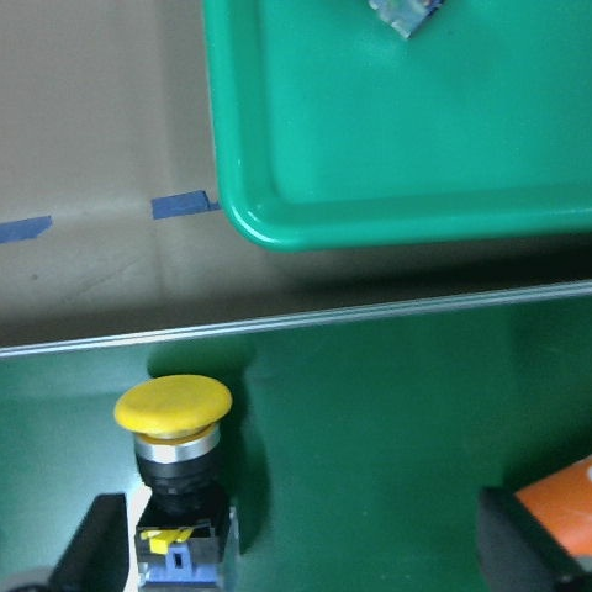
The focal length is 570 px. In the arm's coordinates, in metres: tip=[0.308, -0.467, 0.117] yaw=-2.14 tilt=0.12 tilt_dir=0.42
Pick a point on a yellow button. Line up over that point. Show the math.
Yellow button: pixel (168, 406)
Going straight down, the gripper lands at: (303, 446)
Error right in the image ≈ -0.044 m
Error up in the image ≈ 0.021 m
Image right, in the arm's axes = (cos(yaw), sin(yaw)) = (cos(-2.14), sin(-2.14)) = (-0.539, -0.842)
Image up, in the arm's axes = (-sin(yaw), cos(yaw)) = (0.842, -0.539)
Move = error right × image right + error up × image up = -0.044 × (-0.539, -0.842) + 0.021 × (0.842, -0.539) = (0.041, 0.026) m
Target = tip + move = (0.308, -0.467) + (0.041, 0.026) = (0.349, -0.441) m
Distance to move = √(0.041² + 0.026²) = 0.049 m
Lined up already (within 0.02 m)? 0.049 ≥ 0.02, so no
